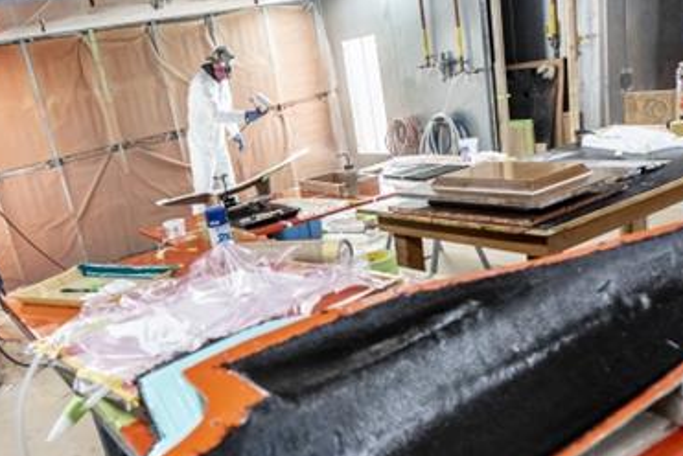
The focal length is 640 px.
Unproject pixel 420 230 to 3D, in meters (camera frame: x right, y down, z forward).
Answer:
(0.29, 0.03, 2.36)

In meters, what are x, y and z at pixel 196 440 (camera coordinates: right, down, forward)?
(-0.20, 0.29, 0.83)

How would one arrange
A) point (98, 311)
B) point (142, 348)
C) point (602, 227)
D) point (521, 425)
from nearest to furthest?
point (521, 425) < point (142, 348) < point (98, 311) < point (602, 227)

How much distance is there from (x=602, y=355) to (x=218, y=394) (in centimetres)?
60

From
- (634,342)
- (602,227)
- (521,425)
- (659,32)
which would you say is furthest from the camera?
(659,32)

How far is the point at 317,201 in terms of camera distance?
3.55 metres

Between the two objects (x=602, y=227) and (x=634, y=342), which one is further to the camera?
(x=602, y=227)

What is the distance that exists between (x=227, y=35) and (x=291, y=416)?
23.7 feet

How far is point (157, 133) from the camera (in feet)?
23.3

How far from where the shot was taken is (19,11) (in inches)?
196

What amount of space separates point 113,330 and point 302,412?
0.83 metres

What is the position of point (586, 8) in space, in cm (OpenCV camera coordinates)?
(202, -176, 568)

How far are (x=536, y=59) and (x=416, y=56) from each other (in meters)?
1.29

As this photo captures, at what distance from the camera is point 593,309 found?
1082 millimetres

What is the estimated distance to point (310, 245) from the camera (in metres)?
2.18

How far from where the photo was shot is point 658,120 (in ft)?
15.6

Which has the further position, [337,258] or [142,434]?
[337,258]

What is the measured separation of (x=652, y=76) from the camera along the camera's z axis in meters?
6.00

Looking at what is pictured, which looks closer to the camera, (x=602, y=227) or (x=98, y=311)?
(x=98, y=311)

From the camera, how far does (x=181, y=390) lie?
1115 millimetres

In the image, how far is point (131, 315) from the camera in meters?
1.63

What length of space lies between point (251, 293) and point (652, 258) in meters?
0.93

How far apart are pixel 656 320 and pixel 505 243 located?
1024mm
